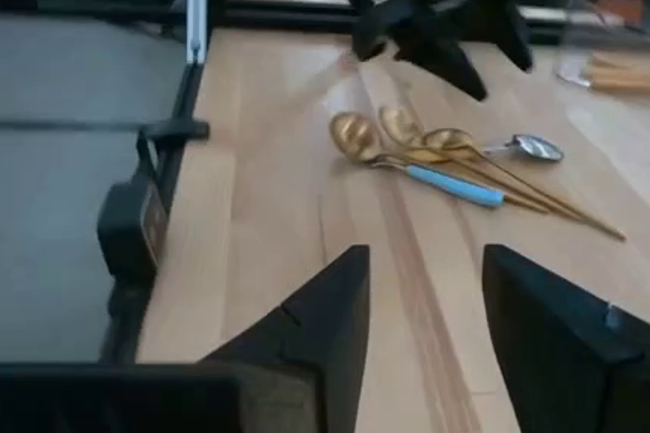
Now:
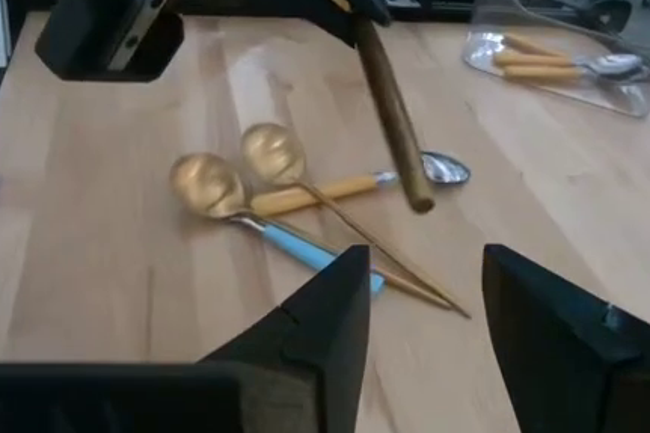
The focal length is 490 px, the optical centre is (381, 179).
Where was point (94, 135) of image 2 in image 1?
[269, 108]
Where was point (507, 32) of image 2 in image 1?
[594, 53]
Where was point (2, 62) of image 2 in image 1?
[201, 60]
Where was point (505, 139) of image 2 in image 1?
[592, 132]
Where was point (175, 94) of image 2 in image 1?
[323, 84]
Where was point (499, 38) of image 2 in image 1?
[587, 58]
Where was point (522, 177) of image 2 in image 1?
[607, 159]
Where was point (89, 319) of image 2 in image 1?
[281, 215]
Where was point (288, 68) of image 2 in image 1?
[407, 73]
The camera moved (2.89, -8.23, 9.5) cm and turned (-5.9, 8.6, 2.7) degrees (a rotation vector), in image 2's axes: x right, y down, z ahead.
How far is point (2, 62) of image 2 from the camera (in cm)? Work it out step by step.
In image 1: (201, 60)
Lens distortion: too large to triangulate
Estimated depth: about 41.9 cm
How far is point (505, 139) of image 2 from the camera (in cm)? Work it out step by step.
In image 1: (592, 132)
Lens distortion: small
With the camera's turn undone = (592, 132) rotated by (5.9, -8.6, -2.7) degrees = (509, 76)
Shift in y = 76 - 139 = -63 px
Pixels from centre = 76 - 179 = -103 px
Depth = (focal length * move down - pixels from centre * move ahead) / shift = (490 * (-8.23) - (-103) * 9.5) / (-63) = (-4032.7 - (-978.5)) / (-63) = -3054.2 / (-63) = 48.5 cm
